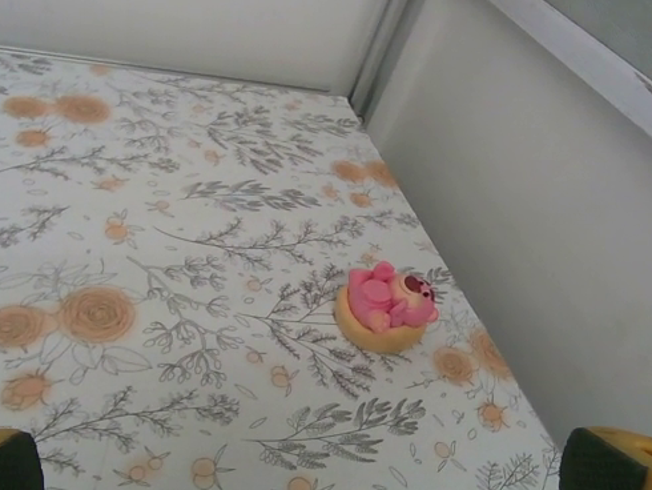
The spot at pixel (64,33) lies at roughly 491 millimetres from the camera.
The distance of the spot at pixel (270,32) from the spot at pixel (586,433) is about 548 millimetres.
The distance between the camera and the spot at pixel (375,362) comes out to 326 millimetres.
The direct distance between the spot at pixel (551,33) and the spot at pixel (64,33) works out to 440 millimetres.
